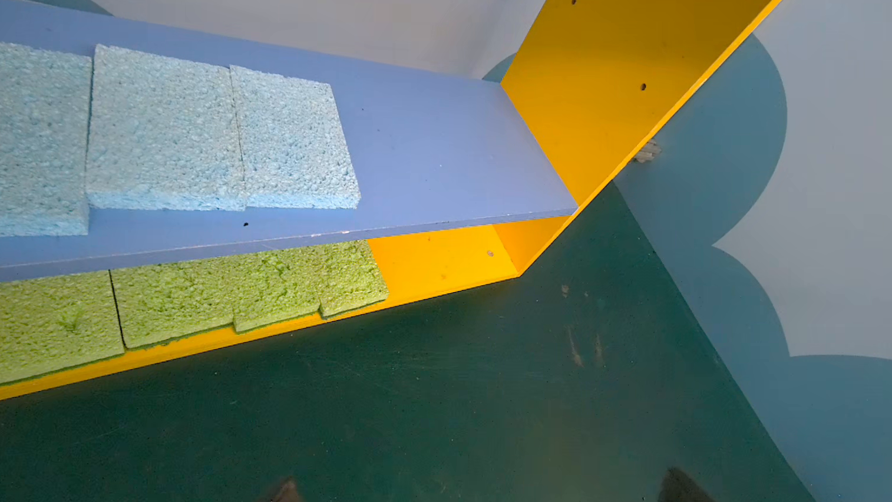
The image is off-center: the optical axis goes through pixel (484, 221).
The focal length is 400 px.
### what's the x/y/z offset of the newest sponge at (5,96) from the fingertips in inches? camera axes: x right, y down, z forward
(-9.8, -5.3, 4.5)

